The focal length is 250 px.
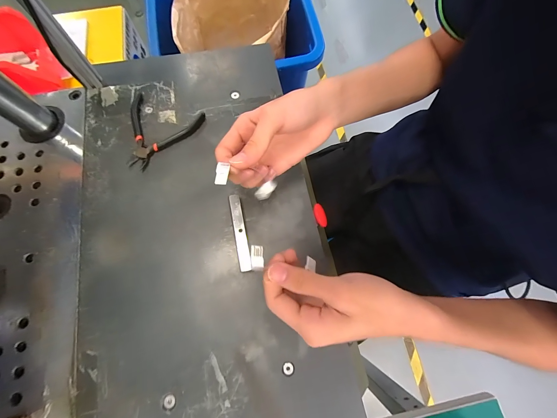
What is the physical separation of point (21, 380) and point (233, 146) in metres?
0.339

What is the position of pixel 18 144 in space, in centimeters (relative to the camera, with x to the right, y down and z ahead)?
(-36.9, -9.2, 35.2)

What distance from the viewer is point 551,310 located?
0.288 meters

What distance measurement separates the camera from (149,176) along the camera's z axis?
1.116 ft

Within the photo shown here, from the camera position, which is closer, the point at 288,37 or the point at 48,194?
the point at 48,194

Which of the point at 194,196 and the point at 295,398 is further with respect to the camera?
the point at 194,196

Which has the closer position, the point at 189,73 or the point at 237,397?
the point at 237,397

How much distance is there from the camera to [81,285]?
292 millimetres

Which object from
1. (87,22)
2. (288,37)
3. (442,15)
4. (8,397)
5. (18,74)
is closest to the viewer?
(8,397)

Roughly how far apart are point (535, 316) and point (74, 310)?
524 mm

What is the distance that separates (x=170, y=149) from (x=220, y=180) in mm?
179

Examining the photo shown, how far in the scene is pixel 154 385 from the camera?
26.9cm

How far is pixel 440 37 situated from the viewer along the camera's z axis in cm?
34.2

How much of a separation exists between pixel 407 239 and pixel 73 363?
492 millimetres

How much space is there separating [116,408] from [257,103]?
41.7 cm

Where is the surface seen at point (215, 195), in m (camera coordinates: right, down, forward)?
(-0.085, -0.019, 0.337)

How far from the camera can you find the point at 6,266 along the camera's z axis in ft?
0.991

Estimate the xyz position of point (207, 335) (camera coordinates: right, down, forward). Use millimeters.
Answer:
(-82, 146, 285)

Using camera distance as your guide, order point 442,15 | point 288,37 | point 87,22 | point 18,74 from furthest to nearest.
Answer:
point 288,37 → point 87,22 → point 18,74 → point 442,15

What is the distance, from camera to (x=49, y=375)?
26.6cm

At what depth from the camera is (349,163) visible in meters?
0.484

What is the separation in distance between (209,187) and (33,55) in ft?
1.472

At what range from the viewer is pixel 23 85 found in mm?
398
